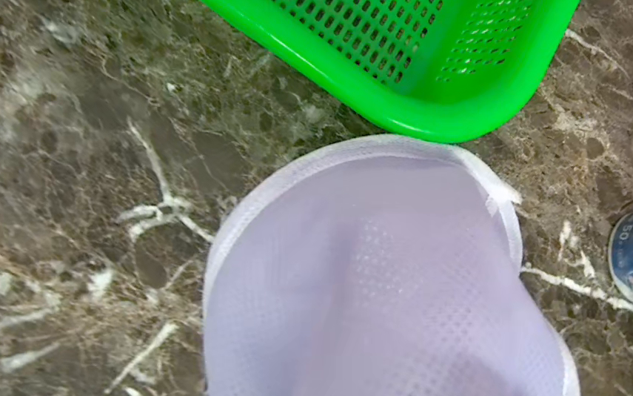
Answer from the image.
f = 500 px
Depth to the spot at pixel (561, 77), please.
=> 33.9 cm
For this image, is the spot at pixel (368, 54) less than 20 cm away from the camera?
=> No
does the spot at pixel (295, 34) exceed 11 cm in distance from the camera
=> Yes
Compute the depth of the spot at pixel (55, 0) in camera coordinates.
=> 29.5 cm
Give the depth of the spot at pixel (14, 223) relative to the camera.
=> 28.3 cm
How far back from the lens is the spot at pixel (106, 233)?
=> 28.8 cm
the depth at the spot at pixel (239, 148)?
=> 30.1 cm
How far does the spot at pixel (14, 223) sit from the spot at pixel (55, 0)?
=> 10.8 cm
